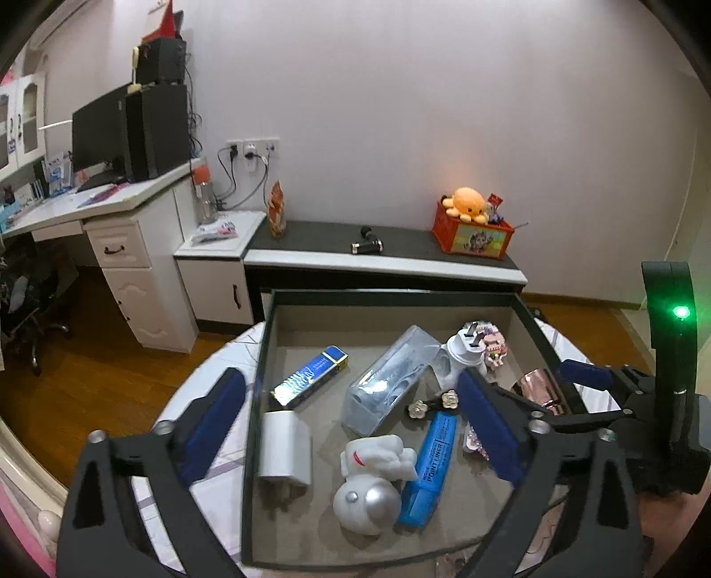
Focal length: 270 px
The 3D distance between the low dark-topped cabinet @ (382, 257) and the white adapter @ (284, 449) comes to 92.1 cm.
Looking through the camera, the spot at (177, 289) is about 96.8 cm away.
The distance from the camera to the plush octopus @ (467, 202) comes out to 99.8 cm.
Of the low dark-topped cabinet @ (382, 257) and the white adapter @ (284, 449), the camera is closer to the white adapter.
